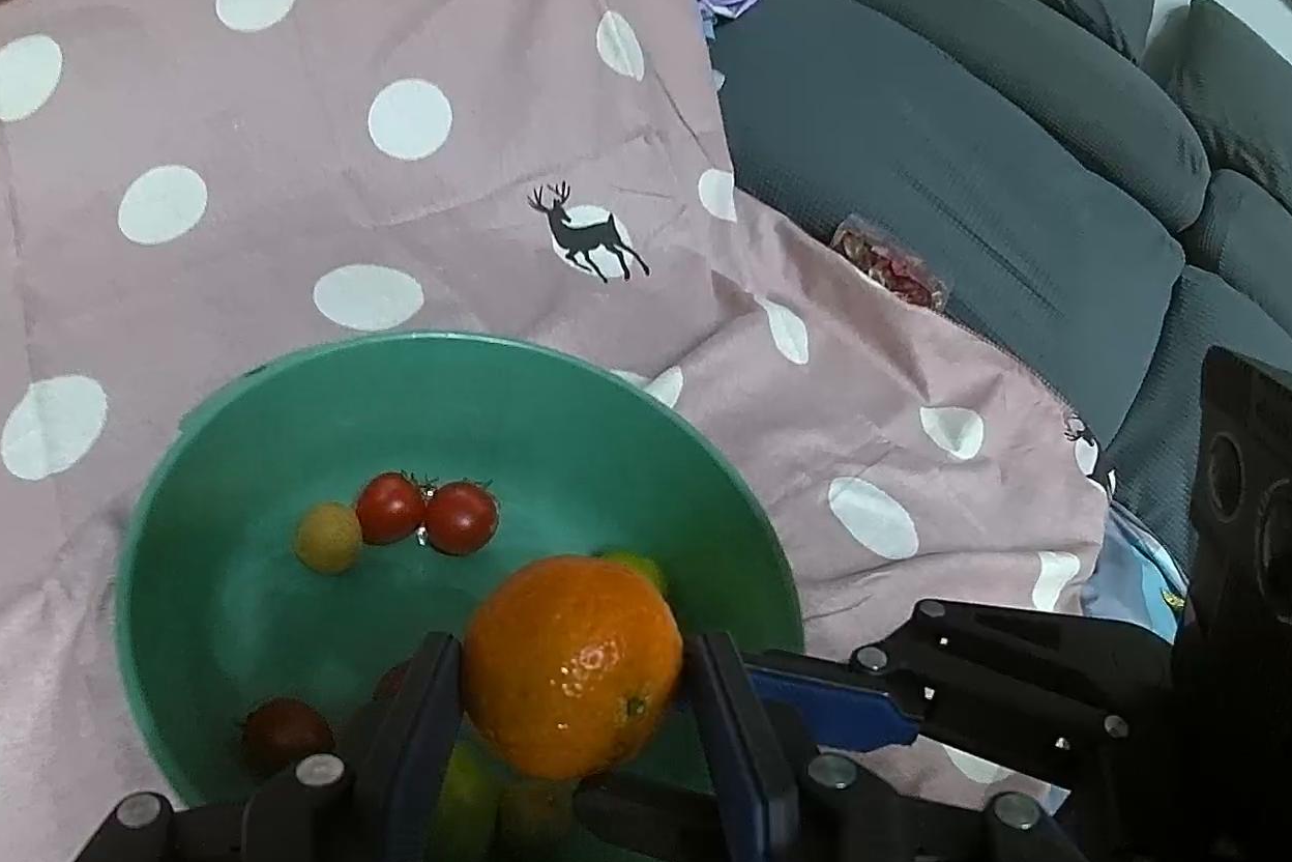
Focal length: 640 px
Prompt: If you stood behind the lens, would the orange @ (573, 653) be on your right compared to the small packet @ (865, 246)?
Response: No

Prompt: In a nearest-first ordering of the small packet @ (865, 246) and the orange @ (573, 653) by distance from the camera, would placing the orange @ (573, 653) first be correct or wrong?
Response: Correct

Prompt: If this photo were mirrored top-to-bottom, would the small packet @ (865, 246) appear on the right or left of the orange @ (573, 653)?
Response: Right

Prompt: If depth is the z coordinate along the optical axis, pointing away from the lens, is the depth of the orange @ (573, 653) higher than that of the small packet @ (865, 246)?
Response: No

